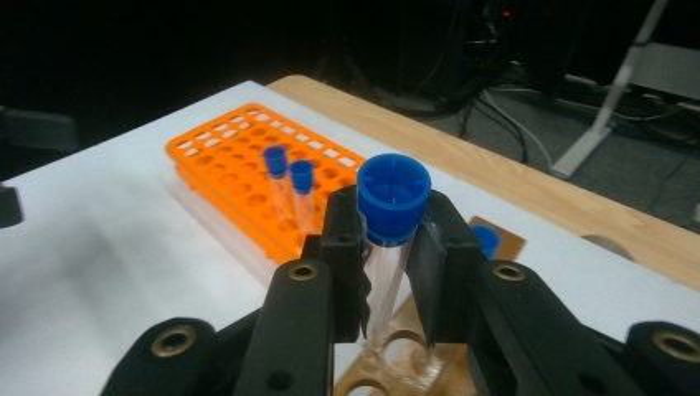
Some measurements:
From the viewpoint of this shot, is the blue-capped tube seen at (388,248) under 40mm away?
no
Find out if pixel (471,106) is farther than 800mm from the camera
yes
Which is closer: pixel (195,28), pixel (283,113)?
pixel (283,113)
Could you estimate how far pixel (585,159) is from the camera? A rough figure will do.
1405mm
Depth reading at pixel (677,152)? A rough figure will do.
1407mm
